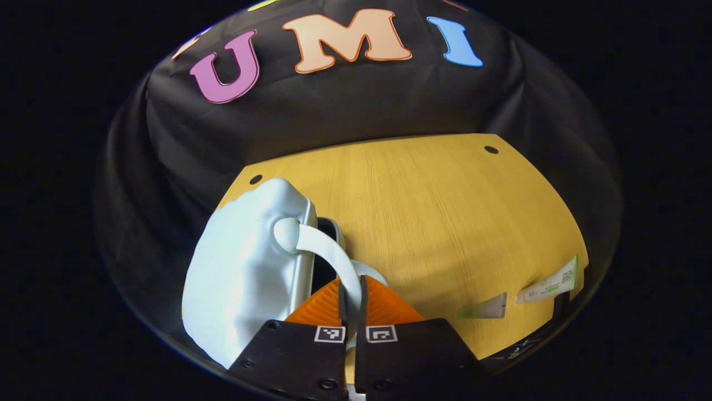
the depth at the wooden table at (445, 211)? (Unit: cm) The wooden table at (445, 211) sits about 34.6cm away.
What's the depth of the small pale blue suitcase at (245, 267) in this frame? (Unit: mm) Depth: 121mm.
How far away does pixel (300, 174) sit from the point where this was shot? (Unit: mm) Roughly 533mm.
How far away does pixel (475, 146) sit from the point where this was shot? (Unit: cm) Approximately 49.7cm.
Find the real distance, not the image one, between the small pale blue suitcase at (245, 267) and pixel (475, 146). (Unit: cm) Best guess: 70.1cm.
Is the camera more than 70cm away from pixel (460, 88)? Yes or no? No.
